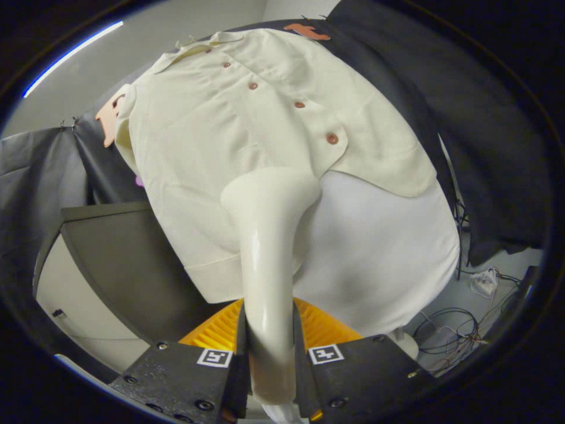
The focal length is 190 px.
(1) What's the additional depth of the surface at (x=395, y=201) compared with the garment steamer at (x=266, y=259)? [meters] No need to be exact. Format: JSON
Solution: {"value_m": 0.09}
(2) So is the lowest button at (x=332, y=139) further from the camera than 0.5 meters, would you say? Format: JSON
Solution: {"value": false}
(3) Which of the surface at (x=286, y=328) and the surface at (x=310, y=155) is the camera farther from? Format: JSON
Solution: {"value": "surface at (x=310, y=155)"}
